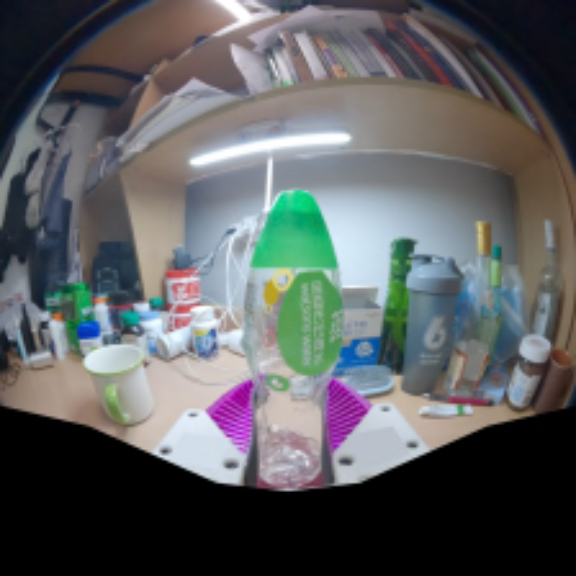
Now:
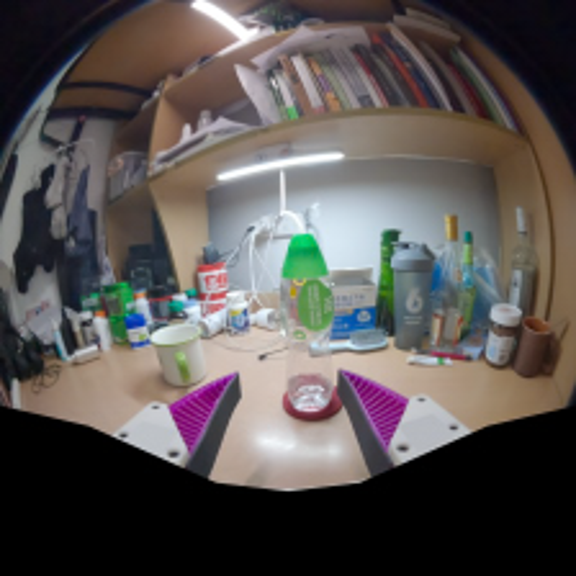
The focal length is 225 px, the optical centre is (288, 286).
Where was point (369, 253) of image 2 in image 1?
[370, 268]
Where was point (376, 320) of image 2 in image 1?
[379, 353]
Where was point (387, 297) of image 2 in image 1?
[393, 324]
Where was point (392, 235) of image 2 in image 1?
[406, 245]
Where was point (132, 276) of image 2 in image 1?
[98, 277]
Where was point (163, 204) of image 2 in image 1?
[133, 196]
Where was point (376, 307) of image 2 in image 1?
[381, 337]
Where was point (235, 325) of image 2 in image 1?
[200, 347]
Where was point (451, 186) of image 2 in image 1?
[467, 195]
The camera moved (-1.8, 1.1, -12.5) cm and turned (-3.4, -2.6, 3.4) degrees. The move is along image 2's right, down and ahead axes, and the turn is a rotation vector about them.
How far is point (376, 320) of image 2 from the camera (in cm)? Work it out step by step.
In image 1: (379, 353)
Lens distortion: too large to triangulate
Depth ≈ 51.1 cm
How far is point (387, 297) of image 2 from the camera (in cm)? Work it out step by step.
In image 1: (393, 324)
Lens distortion: too large to triangulate
Depth ≈ 49.7 cm
